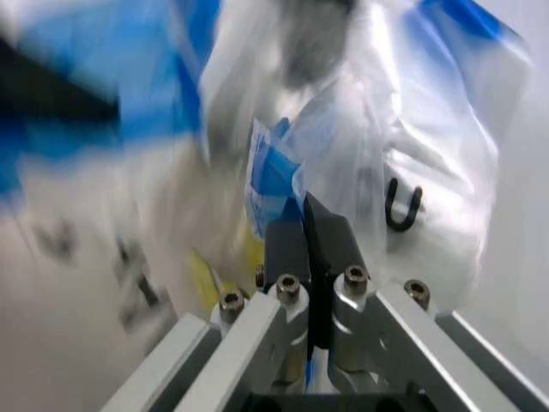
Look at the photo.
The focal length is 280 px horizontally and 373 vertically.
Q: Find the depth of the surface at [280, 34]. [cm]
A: 25.7 cm
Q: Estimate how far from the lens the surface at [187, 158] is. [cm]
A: 28.9 cm
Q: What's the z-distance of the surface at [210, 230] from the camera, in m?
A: 0.326 m
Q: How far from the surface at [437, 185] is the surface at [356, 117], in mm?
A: 75 mm
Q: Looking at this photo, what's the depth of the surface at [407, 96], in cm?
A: 21.8 cm
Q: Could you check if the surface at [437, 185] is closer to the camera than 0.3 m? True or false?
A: true
